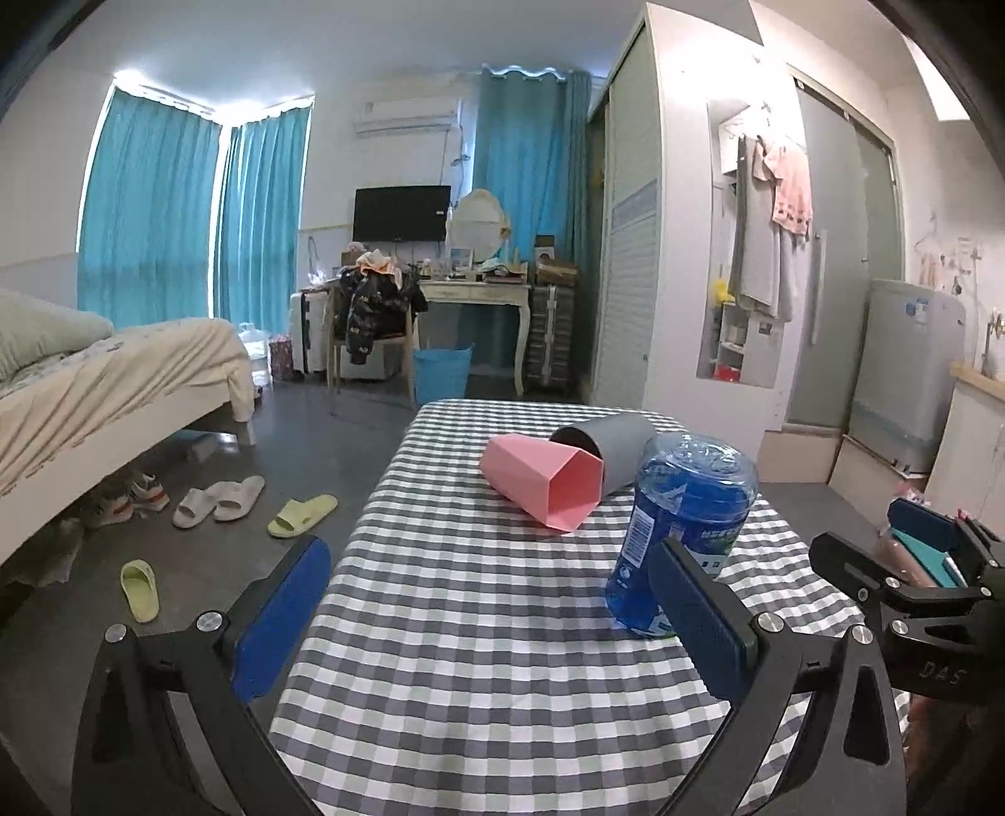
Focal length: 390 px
**To fix the centring error on the bottle @ (696, 488), should the camera be rotated right or left?**
Right.

**If the pink hexagonal cup and the bottle @ (696, 488) swapped places, would the pink hexagonal cup end up closer to the camera than it is now?**
Yes.

**Does the pink hexagonal cup miss out on being the more distant of it and the bottle @ (696, 488) from the lens?**
No.

**Between the claim that the bottle @ (696, 488) is further left than the pink hexagonal cup and the claim that the pink hexagonal cup is further left than the bottle @ (696, 488), which is correct, the second claim or the first claim?**
The second claim.

